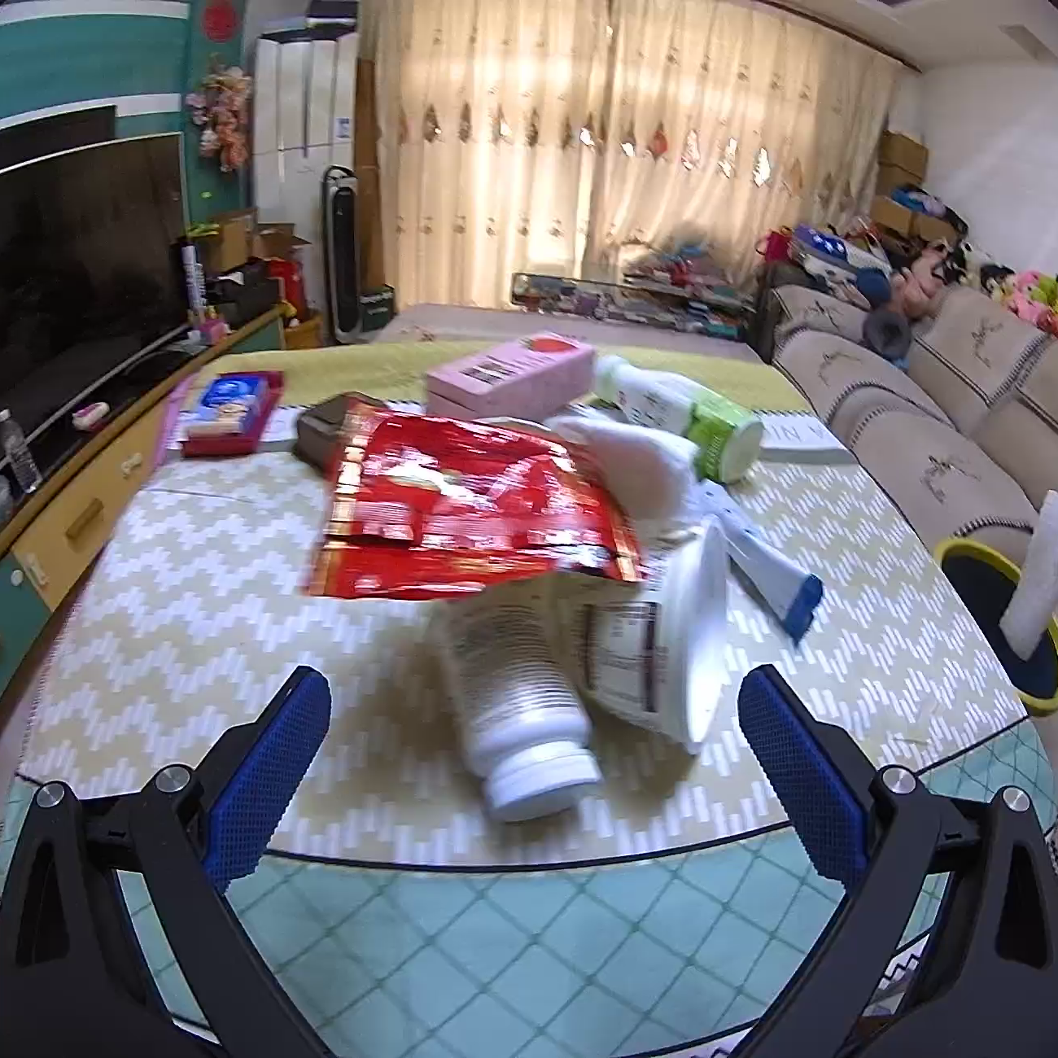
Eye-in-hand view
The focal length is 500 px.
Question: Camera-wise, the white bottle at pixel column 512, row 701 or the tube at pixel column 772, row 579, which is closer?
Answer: In the depth comparison of the white bottle at pixel column 512, row 701 and the tube at pixel column 772, row 579, the closer one is the white bottle.

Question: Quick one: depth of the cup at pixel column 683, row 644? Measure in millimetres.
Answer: Along the camera's viewing axis, the cup at pixel column 683, row 644 is 154 millimetres out.

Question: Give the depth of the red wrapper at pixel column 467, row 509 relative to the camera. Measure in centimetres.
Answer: The red wrapper at pixel column 467, row 509 is at a depth of 16.4 centimetres.

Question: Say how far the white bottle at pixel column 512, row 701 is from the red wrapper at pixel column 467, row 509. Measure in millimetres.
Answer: Taking depth into account, the white bottle at pixel column 512, row 701 and the red wrapper at pixel column 467, row 509 are 67 millimetres apart.

